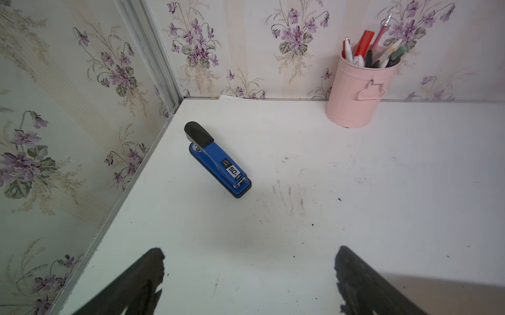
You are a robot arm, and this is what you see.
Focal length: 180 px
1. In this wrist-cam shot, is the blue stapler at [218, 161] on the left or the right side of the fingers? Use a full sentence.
Aligning the TCP with the blue stapler at [218, 161] requires a shift to the left.
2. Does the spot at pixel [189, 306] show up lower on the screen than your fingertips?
Yes.
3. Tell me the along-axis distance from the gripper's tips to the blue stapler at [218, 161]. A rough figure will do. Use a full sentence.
Ignoring sideways offset, the blue stapler at [218, 161] is ahead of the fingertips along the gripper's axis by 19 centimeters.
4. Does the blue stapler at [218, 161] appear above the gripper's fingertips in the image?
Yes.
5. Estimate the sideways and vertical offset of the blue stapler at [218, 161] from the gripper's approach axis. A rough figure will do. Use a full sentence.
In the gripper frame, pointing the fingers straight at the blue stapler at [218, 161] calls for a shift of 5 centimeters to the left and 5 centimeters down.
